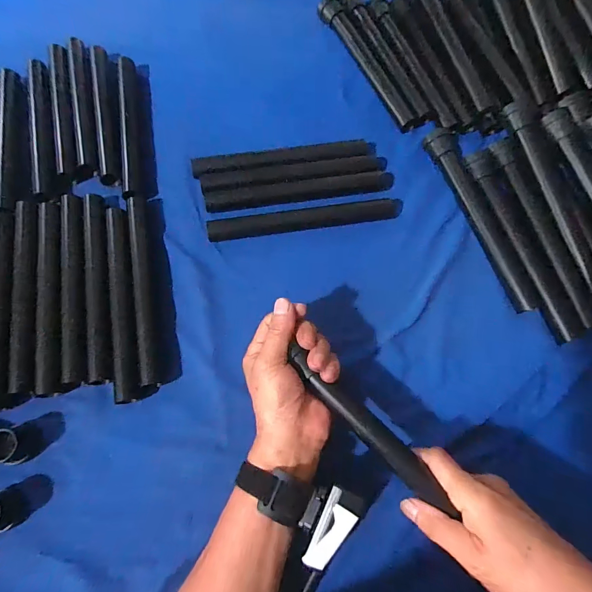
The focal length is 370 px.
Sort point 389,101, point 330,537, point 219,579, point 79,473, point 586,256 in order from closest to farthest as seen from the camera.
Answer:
point 219,579, point 330,537, point 79,473, point 586,256, point 389,101

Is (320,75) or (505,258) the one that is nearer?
(505,258)

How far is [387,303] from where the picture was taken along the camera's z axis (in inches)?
17.09

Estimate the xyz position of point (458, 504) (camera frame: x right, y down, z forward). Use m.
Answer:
(0.127, 0.163, 0.298)

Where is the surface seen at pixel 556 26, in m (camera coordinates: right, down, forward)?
(0.341, -0.355, 0.506)

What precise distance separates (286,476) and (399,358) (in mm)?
176

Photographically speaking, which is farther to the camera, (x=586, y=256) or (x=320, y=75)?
(x=320, y=75)

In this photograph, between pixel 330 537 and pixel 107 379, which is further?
pixel 107 379

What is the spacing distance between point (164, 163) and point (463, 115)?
402 millimetres

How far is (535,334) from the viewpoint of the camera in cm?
42.2

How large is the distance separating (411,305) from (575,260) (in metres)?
0.197

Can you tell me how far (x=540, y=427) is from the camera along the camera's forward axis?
1.274 ft

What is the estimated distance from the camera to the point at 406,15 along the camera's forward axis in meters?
0.565

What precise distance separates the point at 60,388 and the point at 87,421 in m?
0.042

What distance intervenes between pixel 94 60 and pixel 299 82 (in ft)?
0.962

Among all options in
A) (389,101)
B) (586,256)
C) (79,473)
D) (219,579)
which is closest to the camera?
(219,579)

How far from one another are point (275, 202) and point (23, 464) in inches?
15.33

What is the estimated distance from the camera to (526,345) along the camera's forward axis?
42.0 centimetres

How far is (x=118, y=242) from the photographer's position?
0.423 metres

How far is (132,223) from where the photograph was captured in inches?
17.18

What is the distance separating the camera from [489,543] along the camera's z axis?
0.277m

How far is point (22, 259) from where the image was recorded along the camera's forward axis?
40.6 cm

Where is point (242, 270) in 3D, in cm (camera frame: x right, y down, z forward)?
(-6.4, -3.1, 44.0)
